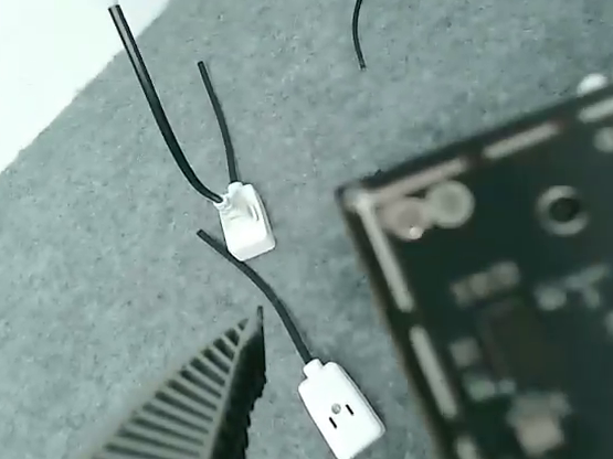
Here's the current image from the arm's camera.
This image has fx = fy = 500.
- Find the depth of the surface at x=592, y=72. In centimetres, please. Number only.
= 32.9
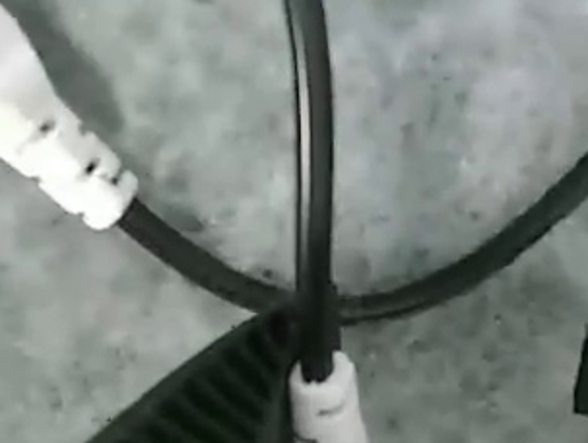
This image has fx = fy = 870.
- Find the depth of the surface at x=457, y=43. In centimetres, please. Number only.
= 11.8
